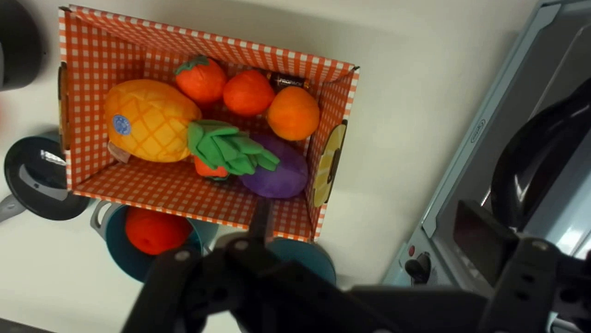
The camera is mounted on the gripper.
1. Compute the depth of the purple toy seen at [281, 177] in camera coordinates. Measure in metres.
0.356 m
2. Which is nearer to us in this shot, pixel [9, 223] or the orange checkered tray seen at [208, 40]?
The orange checkered tray seen at [208, 40]
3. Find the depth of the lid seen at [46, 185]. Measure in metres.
0.415 m
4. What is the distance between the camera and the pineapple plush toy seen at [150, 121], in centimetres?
32.4 cm
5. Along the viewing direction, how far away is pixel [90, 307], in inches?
20.9 in
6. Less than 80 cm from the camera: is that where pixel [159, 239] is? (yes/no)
Yes
